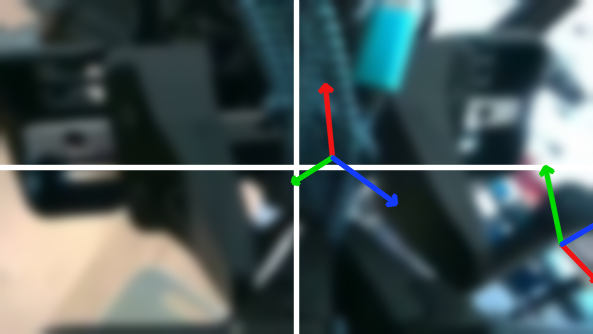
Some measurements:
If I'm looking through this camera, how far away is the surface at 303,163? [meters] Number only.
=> 0.10
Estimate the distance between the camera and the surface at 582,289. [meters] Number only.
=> 3.48
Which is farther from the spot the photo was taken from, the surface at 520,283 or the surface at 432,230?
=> surface at 520,283
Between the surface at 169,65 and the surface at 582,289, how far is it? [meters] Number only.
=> 4.27
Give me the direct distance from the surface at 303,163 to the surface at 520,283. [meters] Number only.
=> 4.30
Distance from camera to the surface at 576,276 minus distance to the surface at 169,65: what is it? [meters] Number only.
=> 3.39
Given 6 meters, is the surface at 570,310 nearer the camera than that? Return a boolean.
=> true
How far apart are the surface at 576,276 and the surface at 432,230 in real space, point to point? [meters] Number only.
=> 4.21
